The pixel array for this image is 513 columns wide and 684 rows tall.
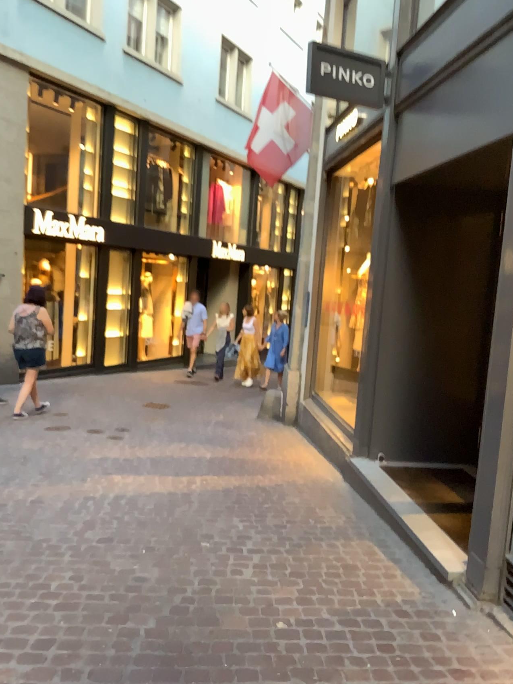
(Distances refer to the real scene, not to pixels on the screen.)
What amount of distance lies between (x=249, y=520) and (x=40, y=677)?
2011 mm

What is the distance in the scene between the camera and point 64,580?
309 centimetres

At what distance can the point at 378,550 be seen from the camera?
3.73 m

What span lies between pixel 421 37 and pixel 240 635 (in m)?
4.04

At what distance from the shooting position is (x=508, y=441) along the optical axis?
9.84 ft

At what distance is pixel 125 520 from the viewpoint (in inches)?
159

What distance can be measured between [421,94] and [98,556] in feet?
11.9

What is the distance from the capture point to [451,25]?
394cm

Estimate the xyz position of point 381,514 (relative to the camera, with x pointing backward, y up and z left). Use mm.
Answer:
(-4380, -1166, -848)

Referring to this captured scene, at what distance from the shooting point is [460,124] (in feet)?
12.4

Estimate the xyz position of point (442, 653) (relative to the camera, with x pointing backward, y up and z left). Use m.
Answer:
(-2.56, -1.23, -0.73)

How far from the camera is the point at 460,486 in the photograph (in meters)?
4.58

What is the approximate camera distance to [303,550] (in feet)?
12.0

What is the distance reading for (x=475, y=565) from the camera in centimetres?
317

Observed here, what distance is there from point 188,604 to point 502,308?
77.0 inches

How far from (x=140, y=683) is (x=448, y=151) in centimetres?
334

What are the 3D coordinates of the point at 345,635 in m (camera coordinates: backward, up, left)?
(-2.67, -1.21, -0.37)
